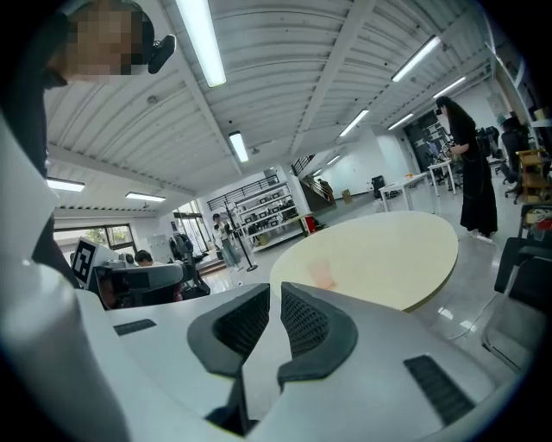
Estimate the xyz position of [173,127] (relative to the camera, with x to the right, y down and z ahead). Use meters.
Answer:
(-1.612, -1.470, 1.536)

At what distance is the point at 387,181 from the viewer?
4.166 meters

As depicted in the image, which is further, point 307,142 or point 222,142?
point 307,142

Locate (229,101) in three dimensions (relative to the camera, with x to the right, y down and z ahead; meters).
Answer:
(-0.692, -1.860, 1.600)

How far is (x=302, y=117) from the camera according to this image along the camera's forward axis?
2.733 metres

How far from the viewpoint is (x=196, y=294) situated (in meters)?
1.520

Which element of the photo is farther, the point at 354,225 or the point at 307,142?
the point at 307,142

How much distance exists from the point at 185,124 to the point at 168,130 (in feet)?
1.003

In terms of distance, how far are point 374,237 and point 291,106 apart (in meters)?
2.932

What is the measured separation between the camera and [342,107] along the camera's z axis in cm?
253.1

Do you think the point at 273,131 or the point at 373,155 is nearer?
the point at 273,131

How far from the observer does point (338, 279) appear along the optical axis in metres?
0.452

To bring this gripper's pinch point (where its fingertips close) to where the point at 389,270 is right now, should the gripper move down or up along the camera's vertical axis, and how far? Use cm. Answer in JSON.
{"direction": "down", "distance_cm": 13.3}

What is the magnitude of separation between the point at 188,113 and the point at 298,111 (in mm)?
2284

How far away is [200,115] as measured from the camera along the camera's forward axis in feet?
5.266

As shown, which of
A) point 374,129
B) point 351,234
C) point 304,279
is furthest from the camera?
point 374,129

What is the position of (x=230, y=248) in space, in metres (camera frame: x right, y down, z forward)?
(-1.006, 0.714, 2.943)

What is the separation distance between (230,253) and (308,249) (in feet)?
8.128

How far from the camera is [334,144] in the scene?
15.277 ft

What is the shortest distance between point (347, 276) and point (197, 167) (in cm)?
386.7

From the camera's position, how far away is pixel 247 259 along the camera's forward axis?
10.370 feet

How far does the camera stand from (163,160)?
6.881ft

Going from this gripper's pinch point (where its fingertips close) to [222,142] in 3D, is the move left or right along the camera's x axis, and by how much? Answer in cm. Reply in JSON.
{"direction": "left", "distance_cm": 101.0}

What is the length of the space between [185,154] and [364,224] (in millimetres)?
3303

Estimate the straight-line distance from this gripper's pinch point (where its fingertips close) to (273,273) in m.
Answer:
0.677

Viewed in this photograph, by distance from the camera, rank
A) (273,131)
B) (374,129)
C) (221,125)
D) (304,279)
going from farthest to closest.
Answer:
(374,129), (273,131), (221,125), (304,279)

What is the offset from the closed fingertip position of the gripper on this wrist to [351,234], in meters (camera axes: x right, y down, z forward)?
(0.552, 0.061, 0.716)
